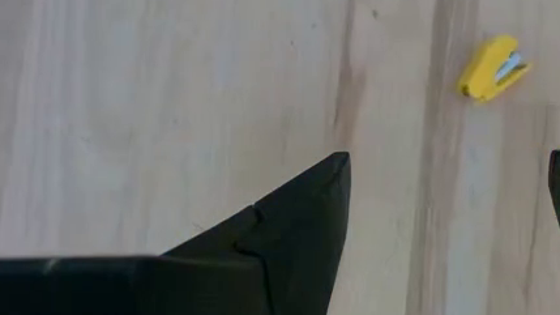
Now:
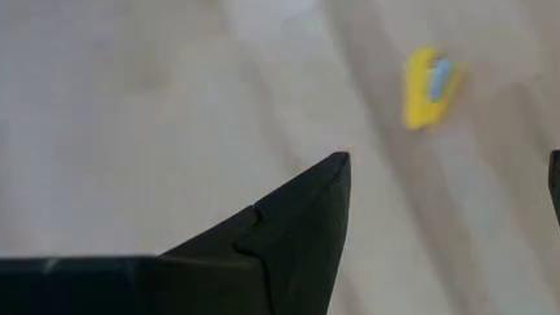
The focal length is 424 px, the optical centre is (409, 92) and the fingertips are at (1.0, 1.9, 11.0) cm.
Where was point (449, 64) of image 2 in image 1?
[519, 60]
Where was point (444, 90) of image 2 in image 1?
[506, 79]
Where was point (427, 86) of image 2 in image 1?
[500, 69]
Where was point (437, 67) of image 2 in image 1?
[512, 57]
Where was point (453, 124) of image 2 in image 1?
[492, 107]
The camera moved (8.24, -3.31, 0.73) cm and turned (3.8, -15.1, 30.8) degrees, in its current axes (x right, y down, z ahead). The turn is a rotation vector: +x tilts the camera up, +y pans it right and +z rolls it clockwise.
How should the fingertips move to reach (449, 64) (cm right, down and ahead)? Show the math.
Same point in image 1: (519, 60)
Lens distortion: small
With the camera's turn undone = (519, 60) rotated by (-3.8, 15.1, -30.8) degrees = (614, -3)
Disparity in x = 614 - 449 = 165 px
Pixels from centre = 614 - 409 = 205 px
Depth = (focal length * move right - pixels from centre * move ahead) / disparity = (424 * 8.24 - 205 * 0.73) / 165 = (3493.76 - 149.65) / 165 = 3344.11 / 165 = 20.3 cm
Right of the camera = (x - centre x) * depth / focal length = (449 - 409) * 20.3 / 424 = 1.9 cm
Down from the camera = (y - centre y) * depth / focal length = (64 - 92) * 20.3 / 424 = -1.3 cm
From the fingertips = (right, down, depth) - fingertips = (1.9, -1.3, 20.3) - (1.0, 1.9, 11.0) = (0.9, -3.2, 9.3) cm
Would closing now pinch that exact spot? no
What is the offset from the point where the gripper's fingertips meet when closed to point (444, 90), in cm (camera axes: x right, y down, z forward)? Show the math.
Same point in image 1: (506, 79)
Lens distortion: small
With the camera's turn undone = (506, 79) rotated by (-3.8, 15.1, -30.8) degrees = (612, 22)
Disparity in x = 612 - 444 = 168 px
Pixels from centre = 612 - 409 = 203 px
Depth = (focal length * move right - pixels from centre * move ahead) / disparity = (424 * 8.24 - 203 * 0.73) / 168 = (3493.76 - 148.19) / 168 = 3345.57 / 168 = 19.9 cm
Right of the camera = (x - centre x) * depth / focal length = (444 - 409) * 19.9 / 424 = 1.6 cm
Down from the camera = (y - centre y) * depth / focal length = (90 - 92) * 19.9 / 424 = -0.1 cm
From the fingertips = (right, down, depth) - fingertips = (1.6, -0.1, 19.9) - (1.0, 1.9, 11.0) = (0.6, -2.0, 8.9) cm
Would closing now pinch that exact spot? no
